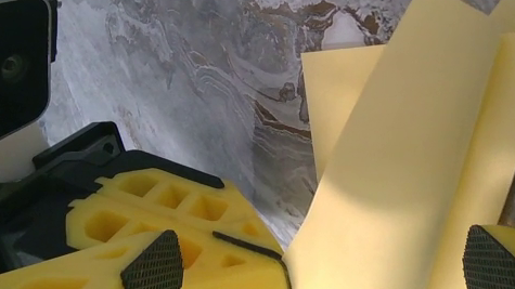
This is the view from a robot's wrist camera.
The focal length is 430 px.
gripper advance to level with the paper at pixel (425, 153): 1.3 cm.
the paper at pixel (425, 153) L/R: Right.
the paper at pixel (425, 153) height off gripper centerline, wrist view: Up 1.6 cm.
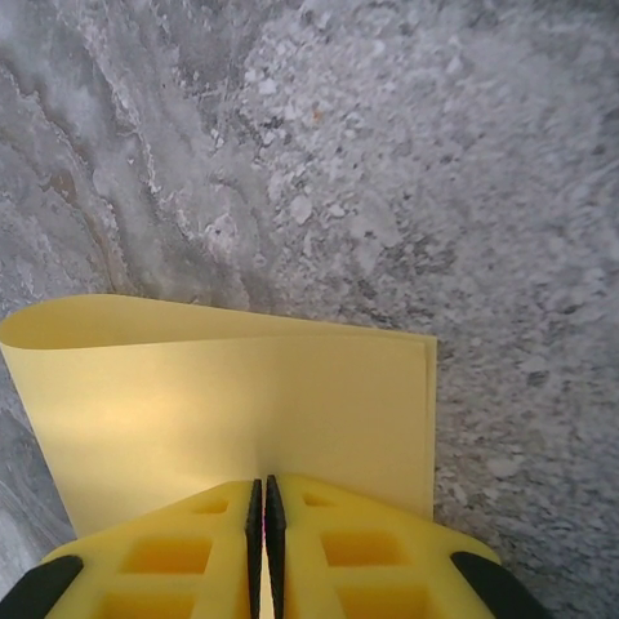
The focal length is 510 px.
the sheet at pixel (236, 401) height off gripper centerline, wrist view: Up 2.0 cm.
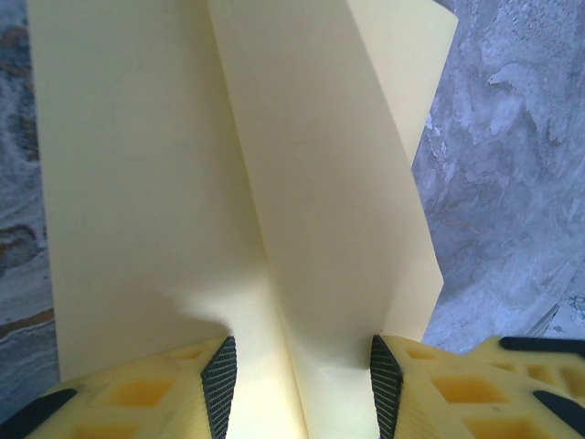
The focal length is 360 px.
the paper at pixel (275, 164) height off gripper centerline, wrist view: Up 5.0 cm.
